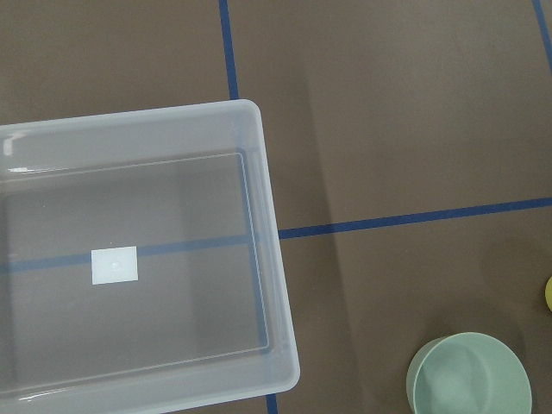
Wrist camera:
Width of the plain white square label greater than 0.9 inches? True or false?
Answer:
True.
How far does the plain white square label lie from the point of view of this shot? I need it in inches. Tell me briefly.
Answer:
Maybe 16.2 inches.
